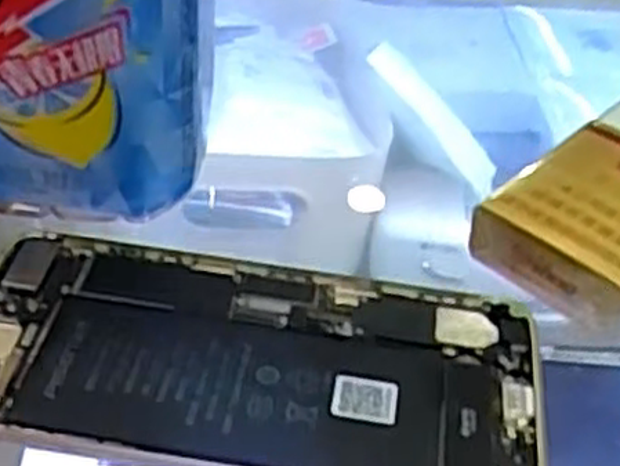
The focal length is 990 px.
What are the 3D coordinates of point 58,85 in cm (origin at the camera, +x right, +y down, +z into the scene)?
(-7.0, -4.1, 27.7)

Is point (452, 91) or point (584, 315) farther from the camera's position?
point (452, 91)

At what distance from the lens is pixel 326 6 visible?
823mm

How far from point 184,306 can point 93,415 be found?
1.82 inches

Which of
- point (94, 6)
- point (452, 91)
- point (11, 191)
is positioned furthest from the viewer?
point (452, 91)

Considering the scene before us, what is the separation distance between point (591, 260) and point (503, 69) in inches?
27.19

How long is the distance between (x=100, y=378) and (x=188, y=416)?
26mm

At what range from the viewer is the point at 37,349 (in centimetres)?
26.7

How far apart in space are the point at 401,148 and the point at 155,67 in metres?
0.401

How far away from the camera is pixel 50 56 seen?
272 mm

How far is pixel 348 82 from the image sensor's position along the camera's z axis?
71.0cm

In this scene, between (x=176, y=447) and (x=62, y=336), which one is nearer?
(x=176, y=447)

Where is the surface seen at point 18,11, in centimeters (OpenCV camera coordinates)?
(-7.8, -5.9, 26.6)

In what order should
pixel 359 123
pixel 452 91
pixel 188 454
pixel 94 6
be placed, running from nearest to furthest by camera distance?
pixel 188 454
pixel 94 6
pixel 359 123
pixel 452 91

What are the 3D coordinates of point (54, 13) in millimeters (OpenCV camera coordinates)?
(-68, -59, 265)

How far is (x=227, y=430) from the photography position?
0.811 feet

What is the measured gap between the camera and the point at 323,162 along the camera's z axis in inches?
24.49

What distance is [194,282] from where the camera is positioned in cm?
29.1

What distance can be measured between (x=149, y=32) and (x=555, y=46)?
0.972 m

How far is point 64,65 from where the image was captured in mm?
274

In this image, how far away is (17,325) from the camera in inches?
10.74

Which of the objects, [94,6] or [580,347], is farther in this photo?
[580,347]

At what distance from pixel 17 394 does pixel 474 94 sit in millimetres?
766
